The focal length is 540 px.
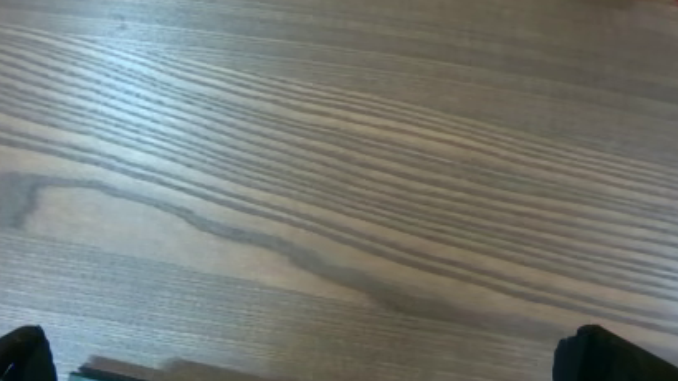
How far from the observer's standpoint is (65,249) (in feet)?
1.286

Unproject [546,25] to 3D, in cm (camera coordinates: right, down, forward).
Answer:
(15.6, -12.4, 40.4)

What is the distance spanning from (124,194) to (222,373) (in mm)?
149

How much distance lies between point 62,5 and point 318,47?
203 millimetres

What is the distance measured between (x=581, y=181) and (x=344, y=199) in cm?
17.3

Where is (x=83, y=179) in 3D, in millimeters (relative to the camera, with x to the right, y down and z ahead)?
(-192, -8, 395)

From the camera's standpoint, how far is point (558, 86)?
402 millimetres

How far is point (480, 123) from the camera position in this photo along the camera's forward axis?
1.310ft

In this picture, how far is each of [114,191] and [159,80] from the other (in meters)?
0.090

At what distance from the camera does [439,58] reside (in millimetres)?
402

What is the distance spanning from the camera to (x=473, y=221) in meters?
0.396

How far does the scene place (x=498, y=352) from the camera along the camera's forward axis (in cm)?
39.1

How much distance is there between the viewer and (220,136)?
1.304 feet

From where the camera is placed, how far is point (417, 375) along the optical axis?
0.390m

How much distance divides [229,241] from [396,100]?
16.1 centimetres

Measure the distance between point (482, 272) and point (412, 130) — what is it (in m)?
0.114

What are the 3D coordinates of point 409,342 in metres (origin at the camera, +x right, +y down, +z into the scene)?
(0.050, 0.108, 0.391)

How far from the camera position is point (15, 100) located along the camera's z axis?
1.303ft
